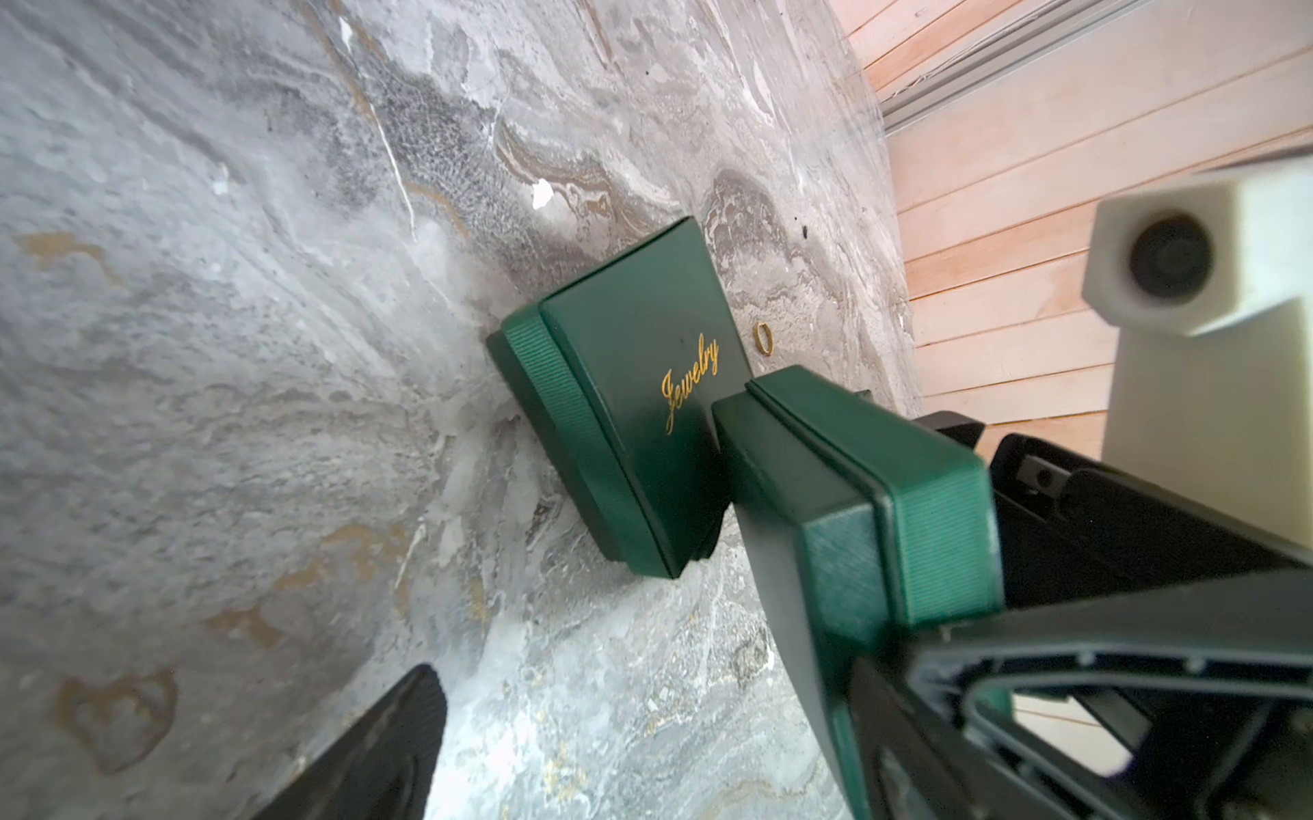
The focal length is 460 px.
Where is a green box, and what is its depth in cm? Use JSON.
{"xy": [617, 360], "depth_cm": 12.6}
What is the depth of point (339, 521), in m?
0.10
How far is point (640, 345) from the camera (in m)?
0.13
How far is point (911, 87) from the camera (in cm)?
63.1
